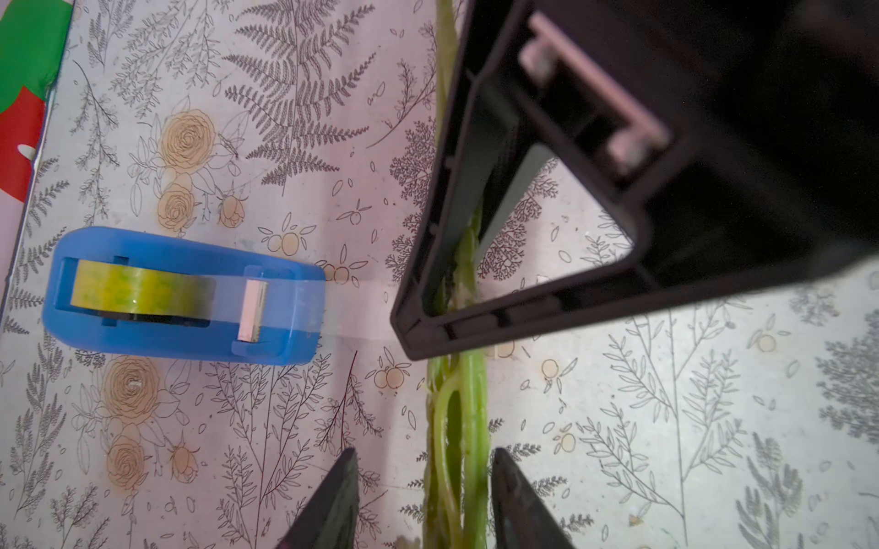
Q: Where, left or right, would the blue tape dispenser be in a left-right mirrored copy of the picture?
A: right
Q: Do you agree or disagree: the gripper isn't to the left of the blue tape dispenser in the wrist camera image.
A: agree
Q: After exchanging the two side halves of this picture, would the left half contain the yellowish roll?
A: no
